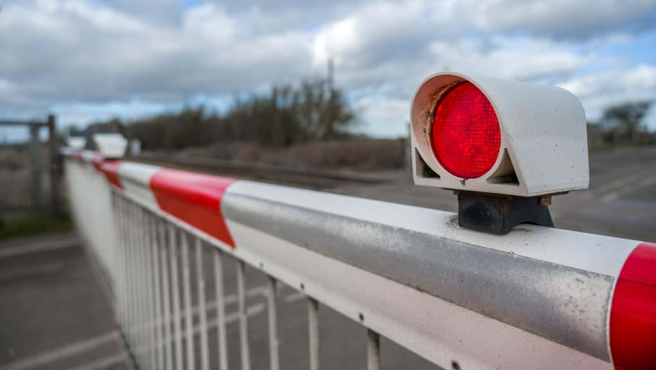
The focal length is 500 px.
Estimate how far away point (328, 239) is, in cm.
69.3
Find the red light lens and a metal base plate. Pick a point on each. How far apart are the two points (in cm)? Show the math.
Red light lens: pixel (465, 132), depth: about 56.1 cm
Metal base plate: pixel (500, 212), depth: about 55.7 cm
Offset in the image plane: about 9.7 cm
Depth offset = 56.1 - 55.7 = 0.4 cm
Total distance = sqrt(offset in the image plane^2 + depth offset^2) = sqrt(9.7^2 + 0.4^2) = 9.7 cm
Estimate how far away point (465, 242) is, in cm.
56.7
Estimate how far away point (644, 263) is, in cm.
46.9
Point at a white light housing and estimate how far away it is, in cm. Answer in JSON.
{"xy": [517, 138], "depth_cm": 51.1}
